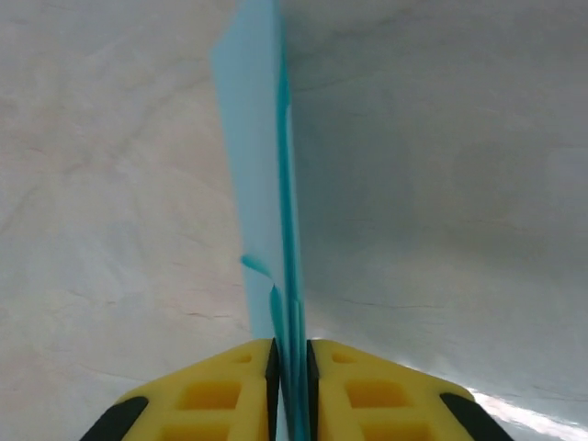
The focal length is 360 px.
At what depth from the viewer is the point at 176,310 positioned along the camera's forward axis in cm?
20.2

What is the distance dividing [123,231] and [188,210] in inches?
2.19

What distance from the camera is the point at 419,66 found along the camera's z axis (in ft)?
0.422

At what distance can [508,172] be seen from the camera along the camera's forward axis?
119 mm

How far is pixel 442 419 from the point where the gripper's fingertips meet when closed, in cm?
4.3

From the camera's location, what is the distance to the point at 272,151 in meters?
0.162

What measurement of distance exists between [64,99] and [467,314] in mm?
258

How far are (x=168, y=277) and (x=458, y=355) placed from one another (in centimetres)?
14.9

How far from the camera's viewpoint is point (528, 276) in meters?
0.120

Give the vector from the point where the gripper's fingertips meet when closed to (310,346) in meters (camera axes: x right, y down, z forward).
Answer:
(0.004, -0.006, -0.008)

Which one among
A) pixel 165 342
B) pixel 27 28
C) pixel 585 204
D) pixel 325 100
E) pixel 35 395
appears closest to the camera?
pixel 585 204

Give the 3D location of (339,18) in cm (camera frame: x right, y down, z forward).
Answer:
(2.0, -8.0, 14.0)

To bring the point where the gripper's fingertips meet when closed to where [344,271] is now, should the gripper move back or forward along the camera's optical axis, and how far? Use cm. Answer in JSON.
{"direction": "forward", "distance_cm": 5.9}

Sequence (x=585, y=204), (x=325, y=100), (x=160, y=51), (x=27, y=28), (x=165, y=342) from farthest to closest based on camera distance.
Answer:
(x=27, y=28), (x=165, y=342), (x=160, y=51), (x=325, y=100), (x=585, y=204)

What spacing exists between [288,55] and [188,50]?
5.8 centimetres

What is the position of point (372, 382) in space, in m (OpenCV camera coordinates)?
(0.016, 0.032, 0.071)

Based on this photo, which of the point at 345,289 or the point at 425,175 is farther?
the point at 345,289

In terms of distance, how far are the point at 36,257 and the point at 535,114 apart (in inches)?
12.44

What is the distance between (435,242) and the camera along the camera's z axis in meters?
0.133

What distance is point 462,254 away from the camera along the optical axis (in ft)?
0.423

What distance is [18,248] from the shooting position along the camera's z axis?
279 mm

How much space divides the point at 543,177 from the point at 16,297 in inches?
14.14

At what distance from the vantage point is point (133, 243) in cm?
21.3

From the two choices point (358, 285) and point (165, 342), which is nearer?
point (358, 285)

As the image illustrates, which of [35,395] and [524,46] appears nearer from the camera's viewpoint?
[524,46]

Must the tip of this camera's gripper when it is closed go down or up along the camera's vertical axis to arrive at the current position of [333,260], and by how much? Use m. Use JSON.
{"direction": "up", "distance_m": 0.019}

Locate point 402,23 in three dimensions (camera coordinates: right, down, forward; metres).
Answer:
(0.041, -0.072, 0.130)
